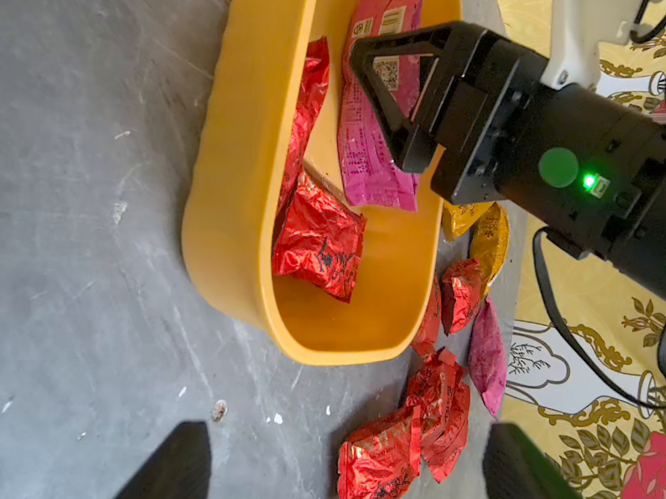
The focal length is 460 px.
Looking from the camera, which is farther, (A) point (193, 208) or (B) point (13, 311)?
(A) point (193, 208)

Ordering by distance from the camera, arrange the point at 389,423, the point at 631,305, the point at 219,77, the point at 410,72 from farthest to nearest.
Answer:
the point at 631,305 > the point at 389,423 > the point at 410,72 > the point at 219,77

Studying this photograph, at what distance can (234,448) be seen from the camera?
0.259m

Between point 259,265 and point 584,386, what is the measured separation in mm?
792

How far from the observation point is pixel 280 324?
0.175 metres

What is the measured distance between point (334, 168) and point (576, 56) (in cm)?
15.8

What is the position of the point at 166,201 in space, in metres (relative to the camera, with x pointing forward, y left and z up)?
(0.203, 0.074, 0.021)

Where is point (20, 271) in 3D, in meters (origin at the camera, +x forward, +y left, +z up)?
(0.160, 0.108, -0.006)

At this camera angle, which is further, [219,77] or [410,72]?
[410,72]

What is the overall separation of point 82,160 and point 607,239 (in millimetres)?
207

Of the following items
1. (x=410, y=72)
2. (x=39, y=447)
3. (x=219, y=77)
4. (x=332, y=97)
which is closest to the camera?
(x=39, y=447)

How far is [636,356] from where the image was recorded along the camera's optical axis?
76.0 cm

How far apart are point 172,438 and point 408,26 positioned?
260mm

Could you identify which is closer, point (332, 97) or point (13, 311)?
point (13, 311)

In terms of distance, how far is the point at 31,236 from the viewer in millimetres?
161

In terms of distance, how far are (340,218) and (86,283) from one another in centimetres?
12.3

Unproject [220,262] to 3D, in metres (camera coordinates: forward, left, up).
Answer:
(0.185, 0.045, -0.004)

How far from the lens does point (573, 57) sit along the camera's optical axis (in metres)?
0.187

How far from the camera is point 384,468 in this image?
353 millimetres

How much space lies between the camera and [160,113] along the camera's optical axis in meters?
0.194

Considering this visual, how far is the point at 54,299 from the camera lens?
171 mm

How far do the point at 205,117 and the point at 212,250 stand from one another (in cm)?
6.6

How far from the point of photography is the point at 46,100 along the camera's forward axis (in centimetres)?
15.8
